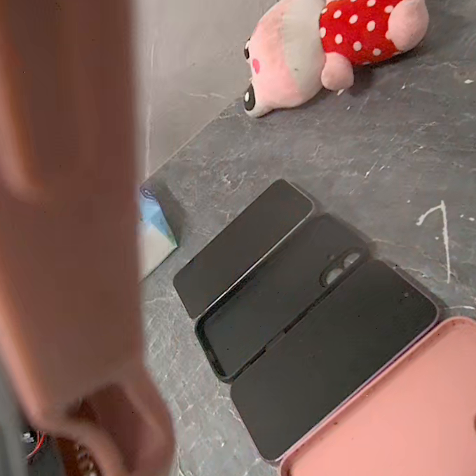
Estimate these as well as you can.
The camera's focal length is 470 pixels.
Looking at this picture, how long is the black case near [321, 252]?

15.4 cm

Tell me how far it is between the pink phone case near [382, 468] and the black case near [321, 252].

16.5 cm

